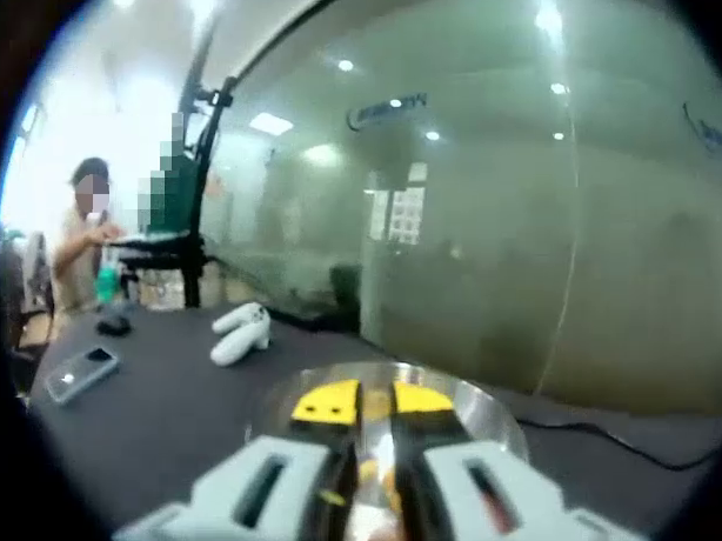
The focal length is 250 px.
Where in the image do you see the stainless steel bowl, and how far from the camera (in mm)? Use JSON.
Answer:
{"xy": [483, 413], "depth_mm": 169}

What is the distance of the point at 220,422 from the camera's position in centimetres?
21.2

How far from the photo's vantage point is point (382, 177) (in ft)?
1.66

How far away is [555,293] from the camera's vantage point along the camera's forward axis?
0.935ft

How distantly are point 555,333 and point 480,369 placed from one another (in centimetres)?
15.2

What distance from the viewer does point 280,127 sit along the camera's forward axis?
0.83m

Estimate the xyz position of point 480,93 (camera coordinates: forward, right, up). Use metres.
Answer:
(0.332, 0.217, 0.332)

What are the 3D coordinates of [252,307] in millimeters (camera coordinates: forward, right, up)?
(496, -237, -80)

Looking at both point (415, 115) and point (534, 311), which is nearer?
point (534, 311)

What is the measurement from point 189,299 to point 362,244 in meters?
0.60

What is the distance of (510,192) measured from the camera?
1.073 ft

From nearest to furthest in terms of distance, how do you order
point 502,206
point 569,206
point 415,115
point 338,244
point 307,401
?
point 307,401 < point 569,206 < point 502,206 < point 415,115 < point 338,244

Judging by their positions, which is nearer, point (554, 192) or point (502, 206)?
point (554, 192)

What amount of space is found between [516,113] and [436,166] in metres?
0.19

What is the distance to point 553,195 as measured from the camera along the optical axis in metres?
0.28

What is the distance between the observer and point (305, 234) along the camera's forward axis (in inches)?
28.34

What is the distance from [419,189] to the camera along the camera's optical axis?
0.45m

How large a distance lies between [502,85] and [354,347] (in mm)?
587
